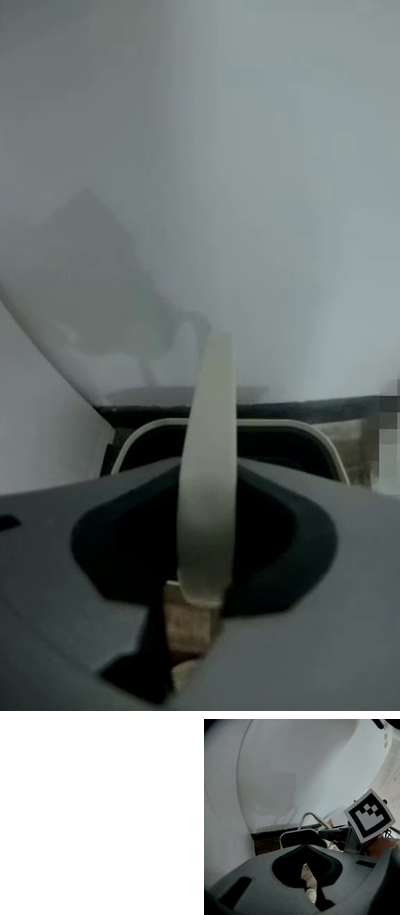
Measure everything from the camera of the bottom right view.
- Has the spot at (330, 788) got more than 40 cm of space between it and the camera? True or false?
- False
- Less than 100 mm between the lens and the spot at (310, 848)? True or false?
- True
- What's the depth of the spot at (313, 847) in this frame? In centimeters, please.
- 9.0 cm
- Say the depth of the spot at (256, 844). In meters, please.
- 0.314 m
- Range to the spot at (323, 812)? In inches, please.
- 18.1 in
